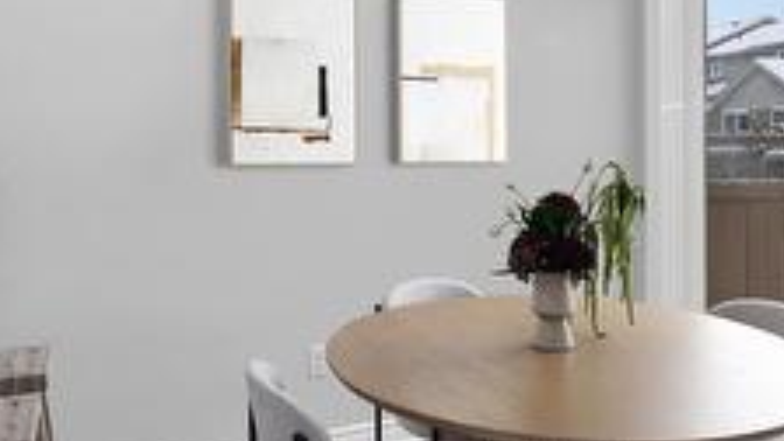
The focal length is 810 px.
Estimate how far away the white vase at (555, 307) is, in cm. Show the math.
Edges: (551, 273), (555, 351)
Actual span ≈ 19.0 cm
Span in the image = sqrt((555 - 551)^2 + (351 - 273)^2) = 78 px
Depth = focal length * actual span / span in the image = 810 * 19.0 / 78 = 197.3 cm
